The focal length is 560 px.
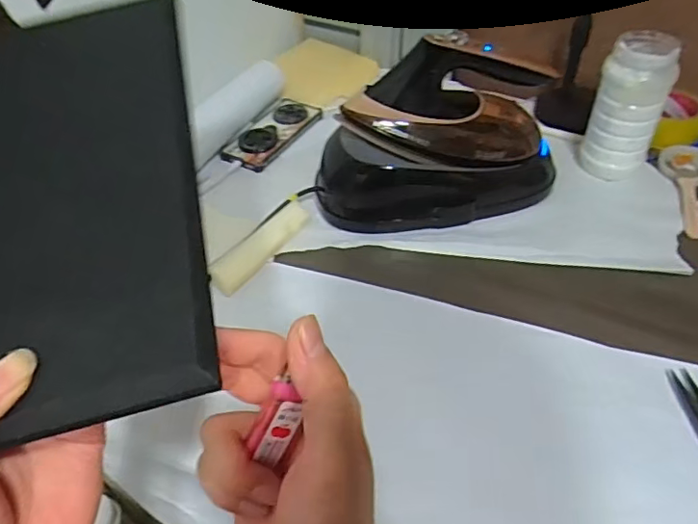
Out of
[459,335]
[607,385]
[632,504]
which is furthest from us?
[459,335]

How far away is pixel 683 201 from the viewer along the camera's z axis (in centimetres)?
68.3

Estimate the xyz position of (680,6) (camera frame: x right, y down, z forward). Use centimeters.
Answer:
(75.8, -58.5, 127.3)

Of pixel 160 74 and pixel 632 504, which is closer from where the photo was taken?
pixel 160 74

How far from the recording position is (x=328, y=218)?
69.5 cm

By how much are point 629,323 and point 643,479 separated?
19.7 cm

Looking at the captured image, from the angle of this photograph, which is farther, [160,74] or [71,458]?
[160,74]

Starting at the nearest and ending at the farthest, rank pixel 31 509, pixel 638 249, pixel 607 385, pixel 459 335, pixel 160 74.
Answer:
pixel 31 509 < pixel 160 74 < pixel 607 385 < pixel 459 335 < pixel 638 249

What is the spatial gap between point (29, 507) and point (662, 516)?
454mm

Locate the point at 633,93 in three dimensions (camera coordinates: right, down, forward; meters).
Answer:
(0.335, -0.198, 0.655)

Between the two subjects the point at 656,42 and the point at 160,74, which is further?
the point at 656,42

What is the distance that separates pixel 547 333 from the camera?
1.832 ft

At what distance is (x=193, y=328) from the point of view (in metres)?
0.221

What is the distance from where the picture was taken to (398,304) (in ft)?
1.981

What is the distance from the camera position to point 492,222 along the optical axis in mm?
688

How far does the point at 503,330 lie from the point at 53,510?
0.434 meters

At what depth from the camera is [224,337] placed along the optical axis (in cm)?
24.7

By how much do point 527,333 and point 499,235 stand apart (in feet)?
0.521

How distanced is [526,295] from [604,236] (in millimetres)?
116

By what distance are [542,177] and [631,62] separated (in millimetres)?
160

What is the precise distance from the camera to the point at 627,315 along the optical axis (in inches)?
24.40

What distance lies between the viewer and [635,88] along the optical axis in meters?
0.652

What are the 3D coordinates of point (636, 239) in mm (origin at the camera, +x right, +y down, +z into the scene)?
(337, -26, 651)
